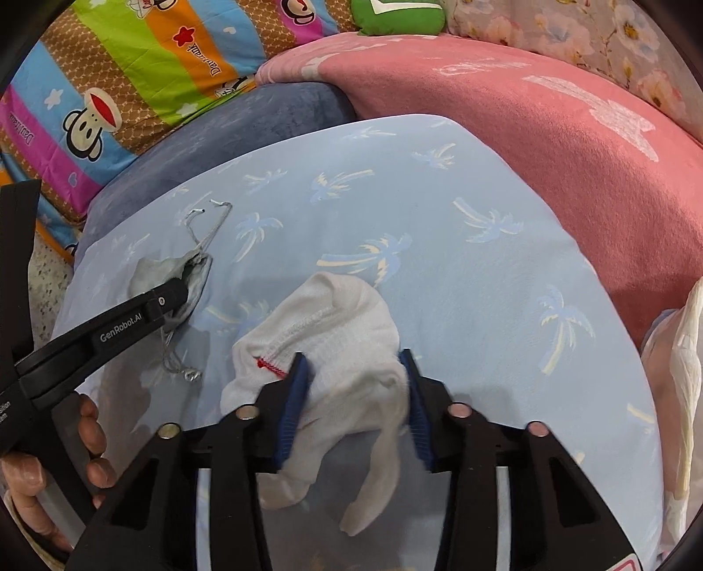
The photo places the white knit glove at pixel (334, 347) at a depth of 11.5 cm.
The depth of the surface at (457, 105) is 27.3 cm.
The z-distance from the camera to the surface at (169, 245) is 21.5 cm.
